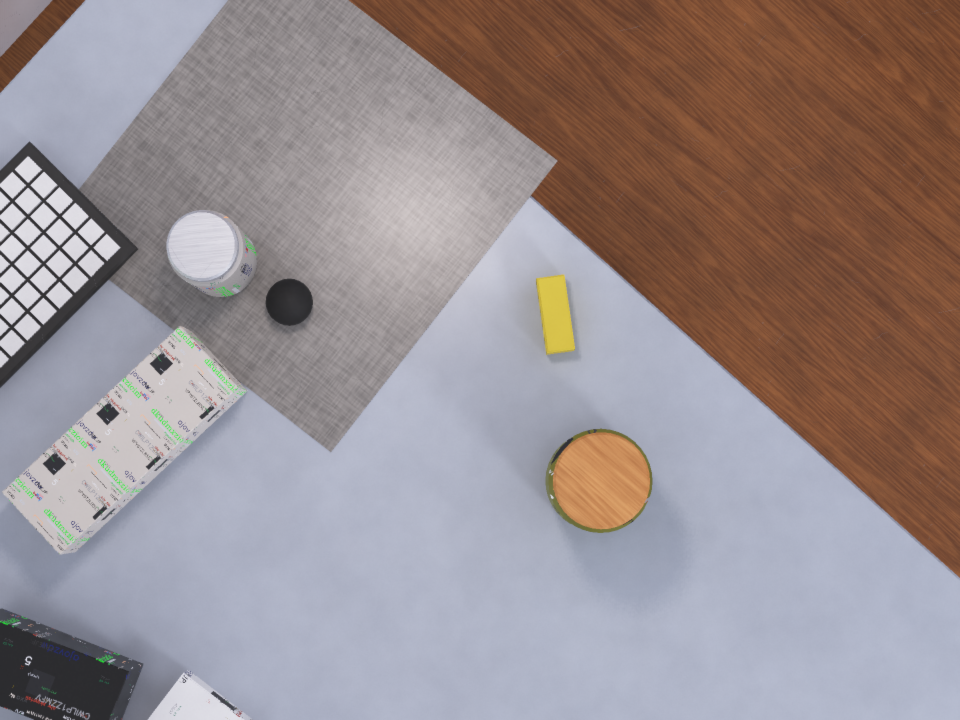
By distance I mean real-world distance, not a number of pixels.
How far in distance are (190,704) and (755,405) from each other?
53.8 centimetres

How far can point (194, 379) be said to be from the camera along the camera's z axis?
5.825ft

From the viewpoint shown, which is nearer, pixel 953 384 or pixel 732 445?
pixel 732 445

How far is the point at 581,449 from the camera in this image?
5.625ft

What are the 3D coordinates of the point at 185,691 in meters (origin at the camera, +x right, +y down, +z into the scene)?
(-0.245, 0.276, 1.800)

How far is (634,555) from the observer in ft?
6.018

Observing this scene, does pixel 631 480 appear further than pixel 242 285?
No

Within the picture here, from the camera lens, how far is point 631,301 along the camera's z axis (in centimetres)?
184.7

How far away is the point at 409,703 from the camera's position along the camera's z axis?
1.828 metres

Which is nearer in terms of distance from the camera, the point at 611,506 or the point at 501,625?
the point at 611,506

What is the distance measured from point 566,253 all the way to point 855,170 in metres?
0.920

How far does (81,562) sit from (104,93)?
0.402 m

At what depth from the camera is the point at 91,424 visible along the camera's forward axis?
1.774 metres

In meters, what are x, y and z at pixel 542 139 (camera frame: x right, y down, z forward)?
(0.077, -0.273, 2.675)

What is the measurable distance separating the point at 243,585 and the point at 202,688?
0.094 m

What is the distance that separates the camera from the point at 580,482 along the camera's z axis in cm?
171.3

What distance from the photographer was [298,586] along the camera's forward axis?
72.23 inches
